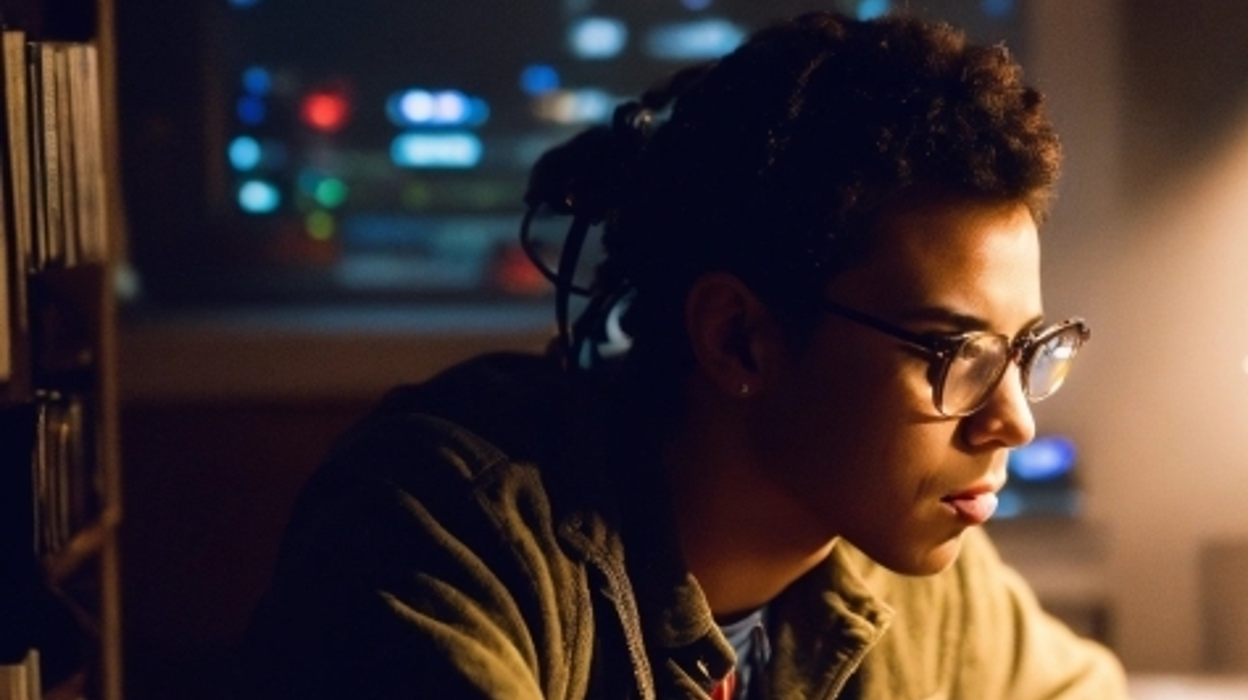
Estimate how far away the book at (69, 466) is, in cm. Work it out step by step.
Endpoints: (51, 392), (56, 558)
Physical span ≈ 16.8 cm
Span in the image = √((56 - 51)² + (558 - 392)²) = 166 px
Focal length ≈ 2150 px
Distance = focal length × physical span / span in the image = 2150 × 16.8 / 166 = 217.6 cm
